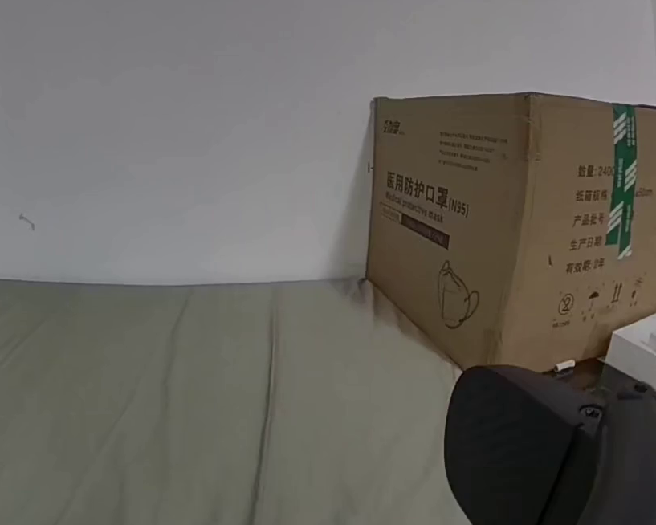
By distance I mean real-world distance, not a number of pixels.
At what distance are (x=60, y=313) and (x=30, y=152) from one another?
0.424 meters

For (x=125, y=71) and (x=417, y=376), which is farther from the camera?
(x=125, y=71)

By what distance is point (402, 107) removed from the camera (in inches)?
42.04

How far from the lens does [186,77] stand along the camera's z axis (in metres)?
1.013

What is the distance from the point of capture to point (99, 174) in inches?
39.93

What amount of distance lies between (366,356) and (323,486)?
36.0cm

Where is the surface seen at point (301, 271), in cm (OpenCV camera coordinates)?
(-7.2, 2.6, 127.6)

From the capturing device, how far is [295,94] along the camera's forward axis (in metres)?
1.117

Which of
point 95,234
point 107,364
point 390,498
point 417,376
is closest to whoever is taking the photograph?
point 390,498

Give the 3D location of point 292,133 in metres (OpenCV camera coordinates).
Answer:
(-0.085, -0.330, 1.148)

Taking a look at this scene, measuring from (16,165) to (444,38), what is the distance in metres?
1.232

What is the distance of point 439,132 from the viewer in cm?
92.7

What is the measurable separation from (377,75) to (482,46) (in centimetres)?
36.8

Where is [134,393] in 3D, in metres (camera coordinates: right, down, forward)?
(-0.293, 0.222, 0.675)

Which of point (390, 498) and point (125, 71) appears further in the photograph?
point (125, 71)

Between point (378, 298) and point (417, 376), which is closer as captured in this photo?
point (417, 376)

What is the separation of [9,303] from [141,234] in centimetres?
38.1

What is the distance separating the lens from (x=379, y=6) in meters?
1.113

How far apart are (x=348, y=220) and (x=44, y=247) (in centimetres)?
82.7

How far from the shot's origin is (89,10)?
34.49 inches

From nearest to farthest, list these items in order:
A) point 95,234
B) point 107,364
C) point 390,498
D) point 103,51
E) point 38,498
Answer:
1. point 38,498
2. point 390,498
3. point 107,364
4. point 103,51
5. point 95,234

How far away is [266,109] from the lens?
110.5 cm

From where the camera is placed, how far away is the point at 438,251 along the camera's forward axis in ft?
3.176
